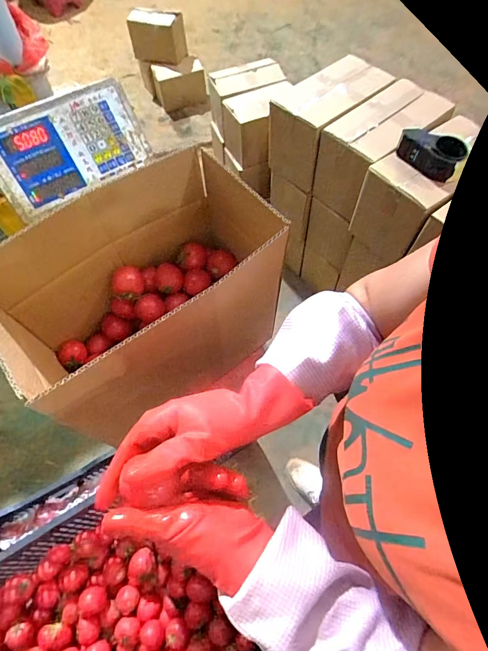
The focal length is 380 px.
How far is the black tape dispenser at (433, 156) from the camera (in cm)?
90.1
